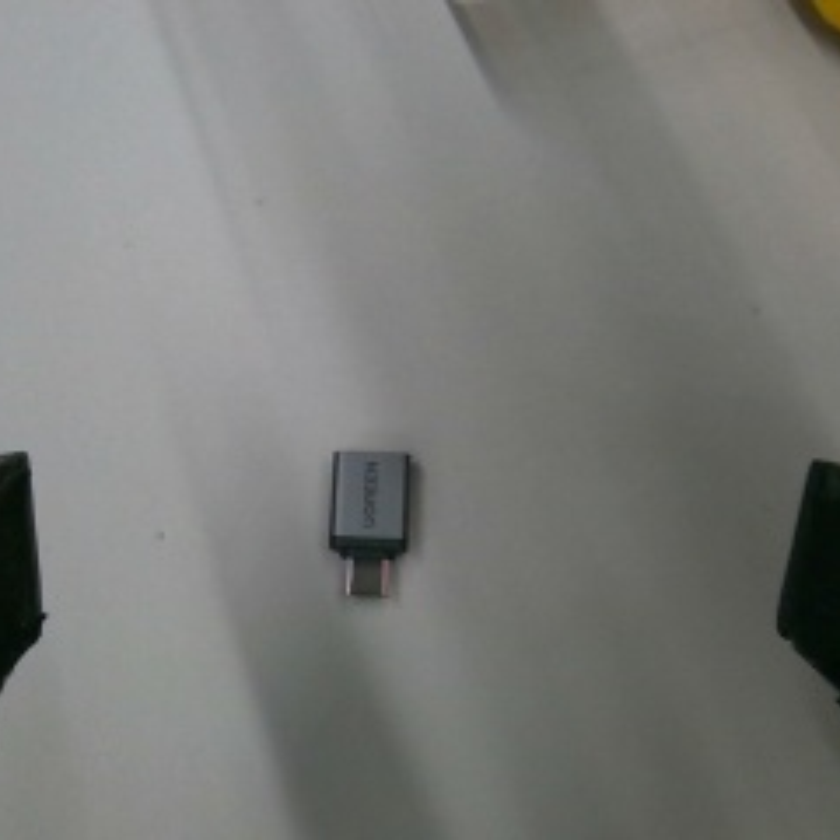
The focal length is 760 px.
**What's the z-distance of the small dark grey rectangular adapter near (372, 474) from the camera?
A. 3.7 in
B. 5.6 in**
B. 5.6 in

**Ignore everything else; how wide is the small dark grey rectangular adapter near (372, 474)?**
0.6 in.

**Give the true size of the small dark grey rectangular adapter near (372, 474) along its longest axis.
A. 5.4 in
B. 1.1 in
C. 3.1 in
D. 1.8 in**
B. 1.1 in

